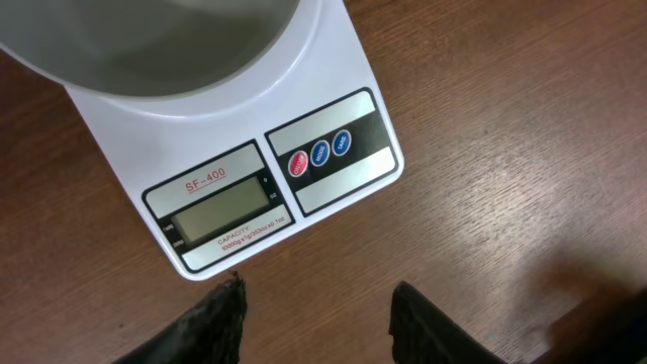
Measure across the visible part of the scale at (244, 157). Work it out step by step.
Physical span ≈ 15.1 cm
Edges: (109, 161), (357, 38)
Span in pixels = √((357 − 109)² + (161 − 38)²) = 277 px
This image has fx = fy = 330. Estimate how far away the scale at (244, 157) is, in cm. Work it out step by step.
Distance from the camera = focal length × physical span ÷ span in pixels = 330 × 15.1 ÷ 277 = 18.0 cm
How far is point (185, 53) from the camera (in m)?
0.154
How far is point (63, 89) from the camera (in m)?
0.182
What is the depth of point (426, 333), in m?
0.068
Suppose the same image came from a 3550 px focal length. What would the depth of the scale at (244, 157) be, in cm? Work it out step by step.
Distance from the camera = focal length × physical span ÷ span in pixels = 3550 × 15.1 ÷ 277 = 193.5 cm
